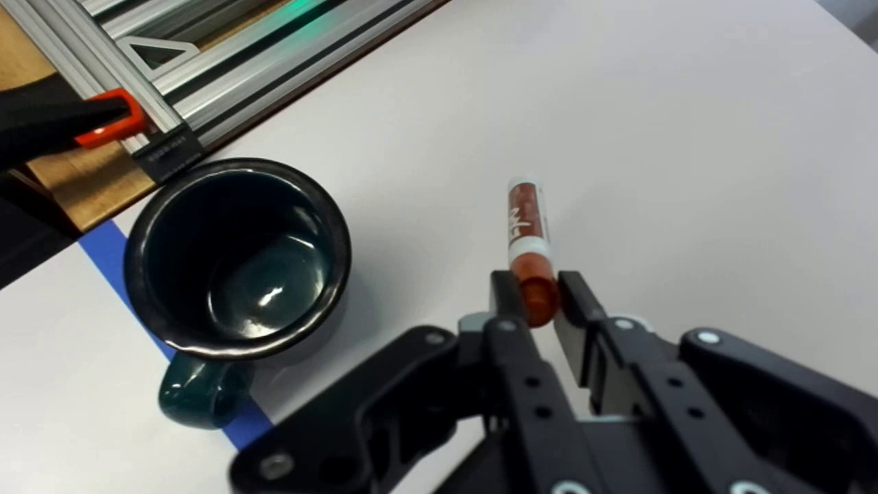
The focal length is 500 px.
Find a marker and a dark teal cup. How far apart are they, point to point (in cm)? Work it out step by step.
Marker: pixel (531, 269), depth ≈ 16.5 cm
Dark teal cup: pixel (239, 245), depth ≈ 29.6 cm
Gap across the image ≈ 14.9 cm
Depth gap = 29.6 - 16.5 = 13.1 cm
Straight-line distance = √(gap across the image² + depth gap²) = √(14.9² + 13.1²) = 19.8 cm
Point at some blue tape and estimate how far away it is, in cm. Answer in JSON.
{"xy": [101, 242], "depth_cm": 31.8}
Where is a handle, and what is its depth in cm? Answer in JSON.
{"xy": [206, 386], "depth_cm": 23.4}
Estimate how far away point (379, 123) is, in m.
0.374
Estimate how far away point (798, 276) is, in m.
0.383
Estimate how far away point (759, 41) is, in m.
0.454
